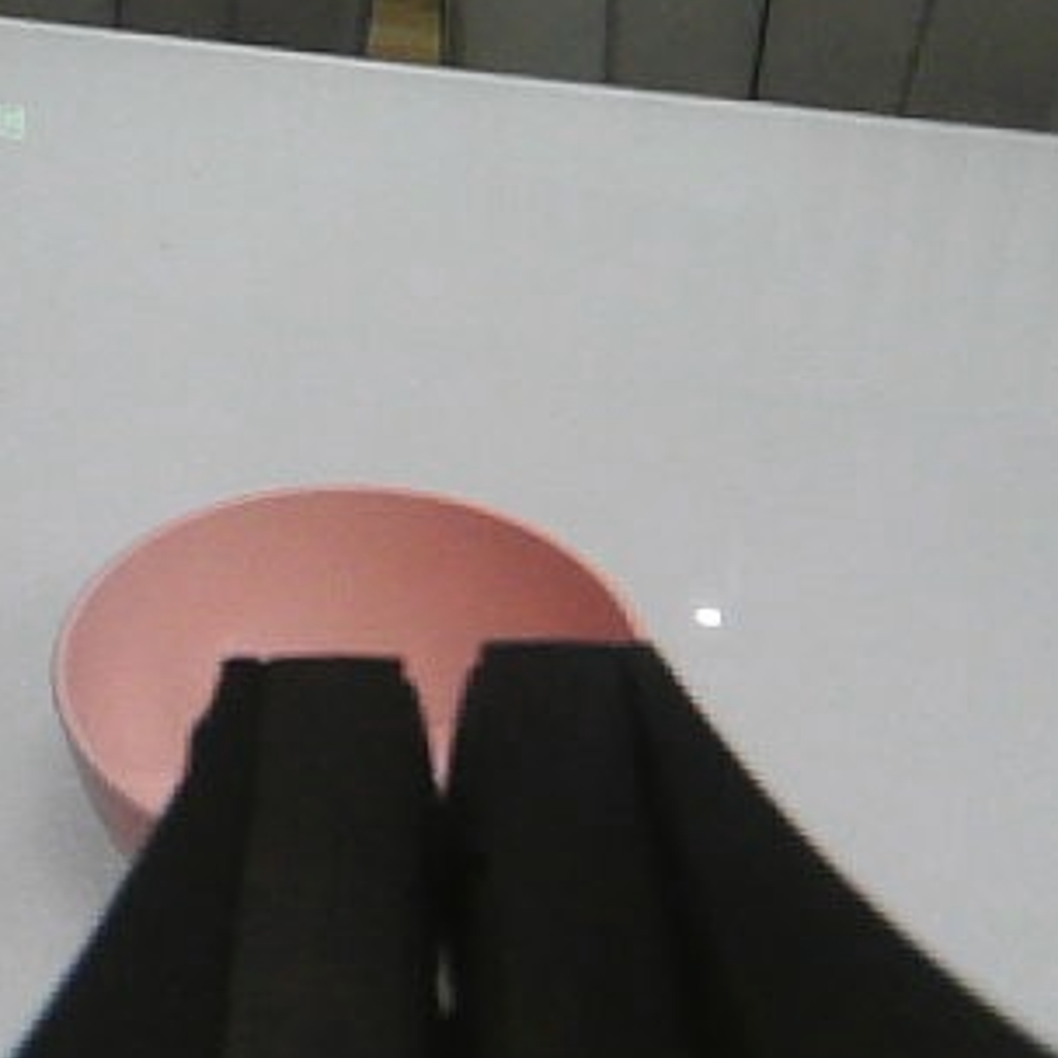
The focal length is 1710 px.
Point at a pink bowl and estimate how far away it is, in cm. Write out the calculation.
Pixel: (328, 569)
Opposite edges: (61, 708), (589, 565)
Apparent size = √((589 - 61)² + (708 - 565)²) = 547 px
Physical size ≈ 13.4 cm
Distance = focal length · physical size / apparent size = 1710 · 13.4 / 547 = 41.9 cm
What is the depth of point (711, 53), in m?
1.35
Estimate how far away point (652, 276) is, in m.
0.72
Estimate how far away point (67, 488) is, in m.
0.55
